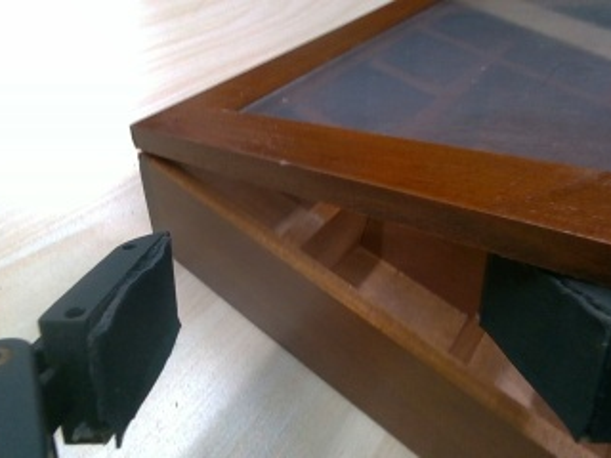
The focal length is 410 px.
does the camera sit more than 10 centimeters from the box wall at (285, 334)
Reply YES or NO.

YES.

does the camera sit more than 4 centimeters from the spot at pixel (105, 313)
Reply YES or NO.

YES.

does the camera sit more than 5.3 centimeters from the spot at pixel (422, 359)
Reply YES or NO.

YES.

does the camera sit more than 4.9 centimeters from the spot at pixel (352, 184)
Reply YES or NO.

YES.

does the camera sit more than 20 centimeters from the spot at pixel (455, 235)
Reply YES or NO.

NO.

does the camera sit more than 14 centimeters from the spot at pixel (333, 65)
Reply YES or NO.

YES.

